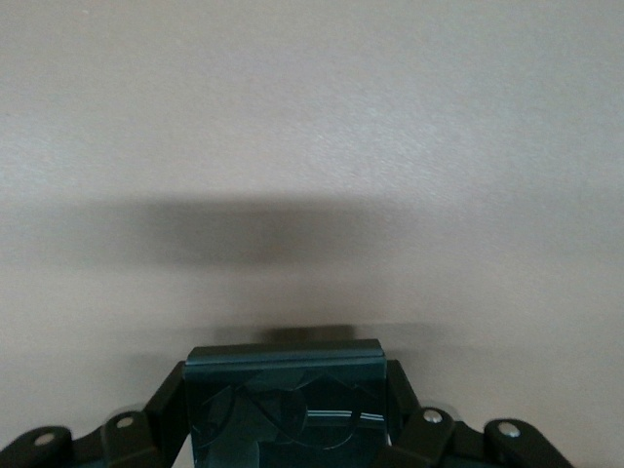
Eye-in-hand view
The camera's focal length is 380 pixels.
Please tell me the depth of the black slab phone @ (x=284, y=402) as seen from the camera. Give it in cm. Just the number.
12.9
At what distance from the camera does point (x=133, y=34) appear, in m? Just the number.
0.146
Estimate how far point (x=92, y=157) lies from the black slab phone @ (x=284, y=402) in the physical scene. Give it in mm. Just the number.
122
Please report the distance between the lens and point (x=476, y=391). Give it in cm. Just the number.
16.3
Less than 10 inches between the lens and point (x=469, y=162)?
yes
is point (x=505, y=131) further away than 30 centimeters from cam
no
